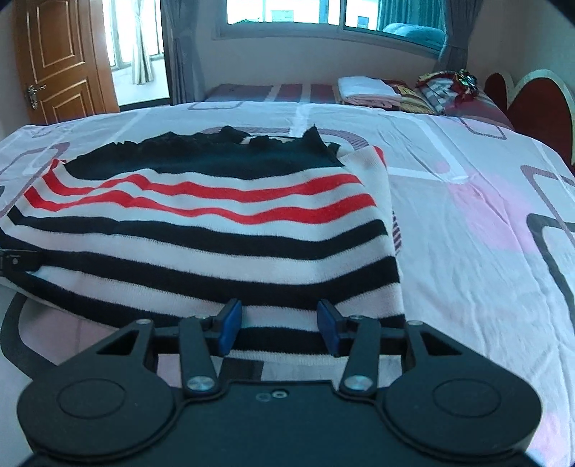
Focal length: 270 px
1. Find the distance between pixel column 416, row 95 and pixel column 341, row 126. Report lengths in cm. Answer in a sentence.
The distance from pixel column 416, row 95 to pixel column 341, row 126 is 124.0 cm.
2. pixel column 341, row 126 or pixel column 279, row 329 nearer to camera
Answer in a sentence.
Out of pixel column 341, row 126 and pixel column 279, row 329, closest to the camera is pixel column 279, row 329.
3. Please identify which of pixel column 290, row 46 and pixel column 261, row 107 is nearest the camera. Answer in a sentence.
Between pixel column 290, row 46 and pixel column 261, row 107, the one more in the foreground is pixel column 261, row 107.
